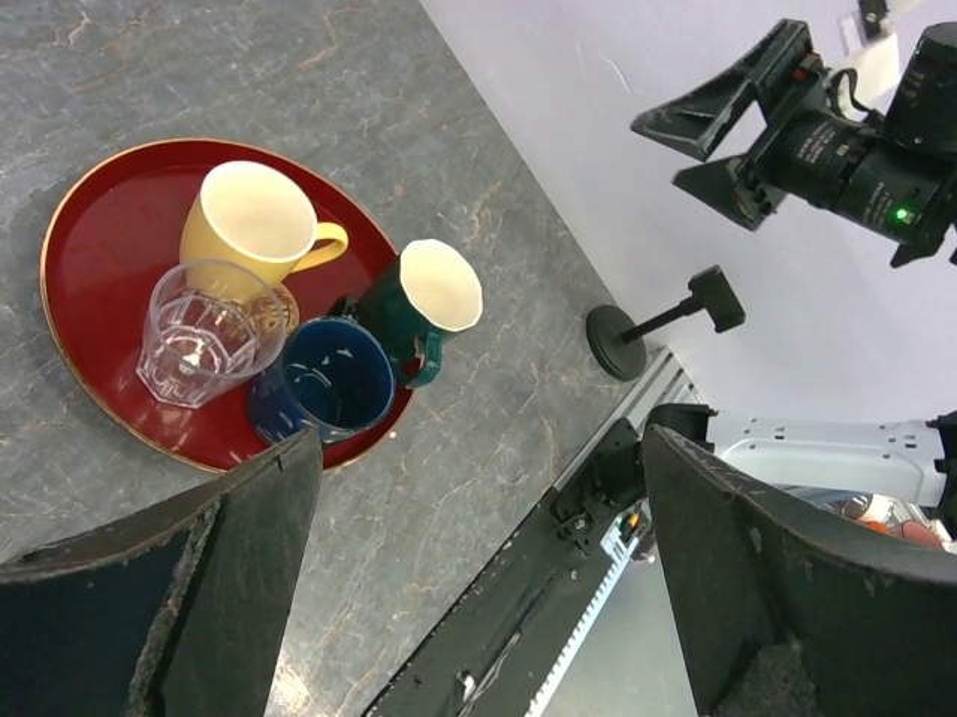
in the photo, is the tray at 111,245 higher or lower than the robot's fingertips higher
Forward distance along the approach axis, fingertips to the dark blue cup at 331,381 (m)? 0.220 metres
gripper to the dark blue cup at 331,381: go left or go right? left
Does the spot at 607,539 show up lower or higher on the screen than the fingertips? lower
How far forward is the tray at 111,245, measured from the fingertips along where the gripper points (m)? 0.262 metres
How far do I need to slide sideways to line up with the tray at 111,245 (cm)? left by 27.8 centimetres
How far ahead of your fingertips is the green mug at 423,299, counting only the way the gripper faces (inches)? 10.1 inches
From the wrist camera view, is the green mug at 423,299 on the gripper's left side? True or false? true
